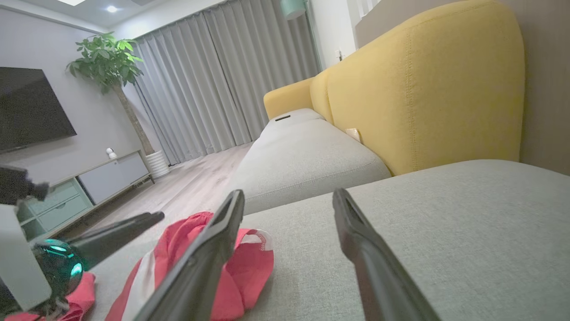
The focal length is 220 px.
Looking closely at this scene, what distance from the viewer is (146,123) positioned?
3.61 m

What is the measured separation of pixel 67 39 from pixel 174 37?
133.5cm

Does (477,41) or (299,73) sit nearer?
(477,41)

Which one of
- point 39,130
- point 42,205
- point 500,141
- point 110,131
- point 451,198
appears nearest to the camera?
point 451,198

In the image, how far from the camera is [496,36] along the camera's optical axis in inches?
17.89

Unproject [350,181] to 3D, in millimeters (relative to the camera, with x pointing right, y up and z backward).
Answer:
(190, -9, -642)

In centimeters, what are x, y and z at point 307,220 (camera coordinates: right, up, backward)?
(3.7, -7.2, -37.1)

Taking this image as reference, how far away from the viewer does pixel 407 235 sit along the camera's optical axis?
275 mm

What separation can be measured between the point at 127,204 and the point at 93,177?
0.43 metres

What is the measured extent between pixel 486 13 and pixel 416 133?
0.950ft

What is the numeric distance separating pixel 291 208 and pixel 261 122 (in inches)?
138.95

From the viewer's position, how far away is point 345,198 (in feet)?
0.32

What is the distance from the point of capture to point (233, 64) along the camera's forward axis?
11.427 ft

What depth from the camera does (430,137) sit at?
0.54 meters

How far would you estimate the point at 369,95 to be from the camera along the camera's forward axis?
2.360ft

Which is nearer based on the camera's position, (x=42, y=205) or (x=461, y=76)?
(x=461, y=76)

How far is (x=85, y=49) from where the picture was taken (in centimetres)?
248.5

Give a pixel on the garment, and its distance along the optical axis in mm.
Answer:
[250,268], 256 mm
